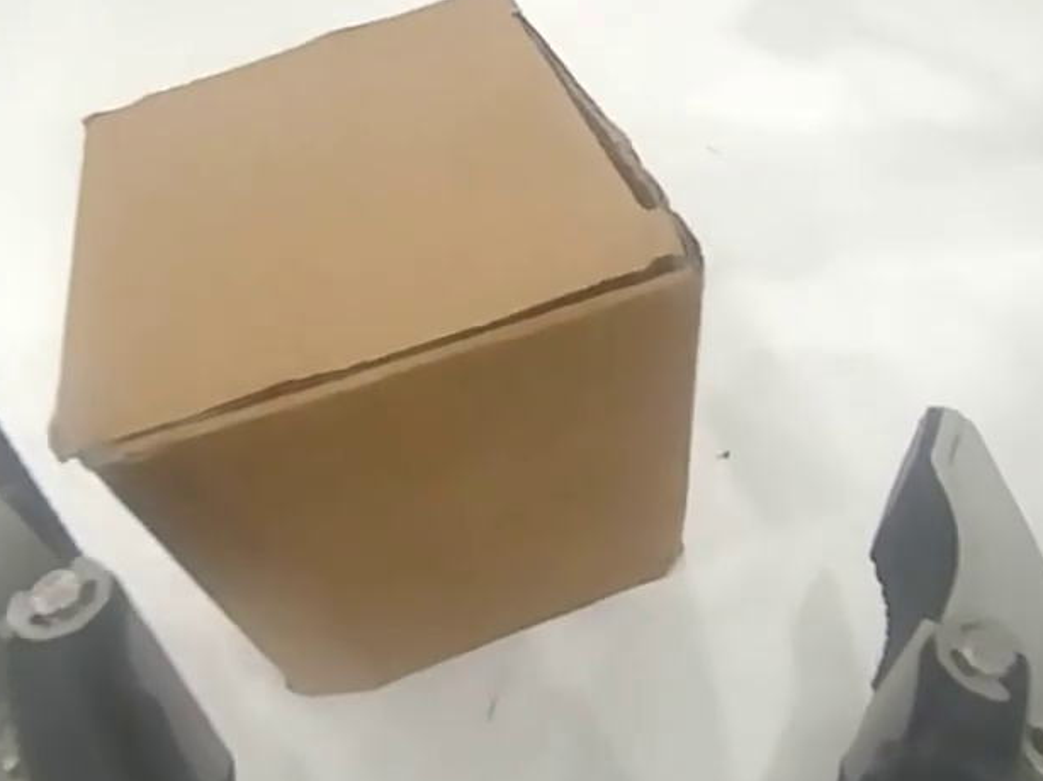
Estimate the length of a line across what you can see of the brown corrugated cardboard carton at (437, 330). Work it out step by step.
Actual size ≈ 7.6 cm
Opposite edges: (72, 456), (692, 243)
Apparent size = sqrt((692 - 72)^2 + (456 - 243)^2) = 656 px
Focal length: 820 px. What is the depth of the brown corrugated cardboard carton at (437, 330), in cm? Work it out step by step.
Depth = focal length * actual size / apparent size = 820 * 7.6 / 656 = 9.5 cm
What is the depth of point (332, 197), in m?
0.115
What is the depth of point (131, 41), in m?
0.336
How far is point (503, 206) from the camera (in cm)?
10.9
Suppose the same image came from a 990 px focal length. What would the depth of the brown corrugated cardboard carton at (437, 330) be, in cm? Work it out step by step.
Depth = focal length * actual size / apparent size = 990 * 7.6 / 656 = 11.5 cm
